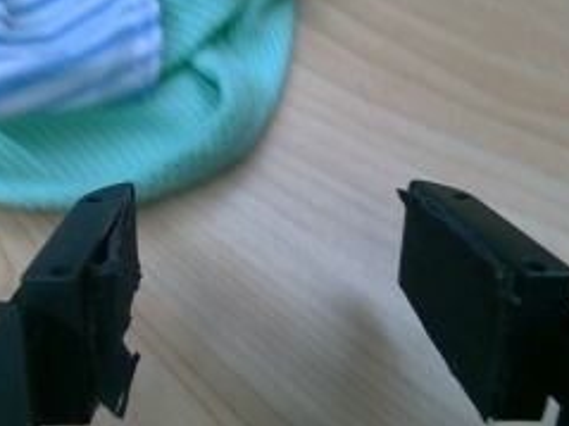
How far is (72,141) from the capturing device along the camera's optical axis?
13.5 centimetres

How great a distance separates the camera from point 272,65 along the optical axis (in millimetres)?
150

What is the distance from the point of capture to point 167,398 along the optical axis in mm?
113

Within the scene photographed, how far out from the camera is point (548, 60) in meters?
0.163

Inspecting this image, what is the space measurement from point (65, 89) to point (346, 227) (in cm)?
7.9

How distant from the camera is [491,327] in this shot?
0.244 feet

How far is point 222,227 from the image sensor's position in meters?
0.132

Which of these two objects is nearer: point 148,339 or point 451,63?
point 148,339

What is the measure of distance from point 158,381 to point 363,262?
55 millimetres

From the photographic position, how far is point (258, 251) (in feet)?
0.425

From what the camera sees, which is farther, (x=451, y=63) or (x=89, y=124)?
(x=451, y=63)

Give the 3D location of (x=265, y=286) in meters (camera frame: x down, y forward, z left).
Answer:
(0.018, 0.126, 0.005)

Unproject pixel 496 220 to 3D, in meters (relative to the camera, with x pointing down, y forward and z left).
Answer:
(0.001, 0.083, -0.032)

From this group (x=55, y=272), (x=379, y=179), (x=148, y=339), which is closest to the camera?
(x=55, y=272)

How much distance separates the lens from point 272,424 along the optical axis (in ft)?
0.369

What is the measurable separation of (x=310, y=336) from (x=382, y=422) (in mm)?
23

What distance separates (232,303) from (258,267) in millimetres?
11

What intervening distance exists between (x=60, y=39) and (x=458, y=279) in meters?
0.110

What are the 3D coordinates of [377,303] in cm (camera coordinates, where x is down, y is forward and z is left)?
(2.1, 12.6, -2.1)

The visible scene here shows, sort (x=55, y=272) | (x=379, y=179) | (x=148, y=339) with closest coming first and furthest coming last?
(x=55, y=272) < (x=148, y=339) < (x=379, y=179)

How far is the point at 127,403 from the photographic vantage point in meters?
0.111

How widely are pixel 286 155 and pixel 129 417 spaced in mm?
75

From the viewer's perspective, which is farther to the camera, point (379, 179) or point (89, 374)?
point (379, 179)
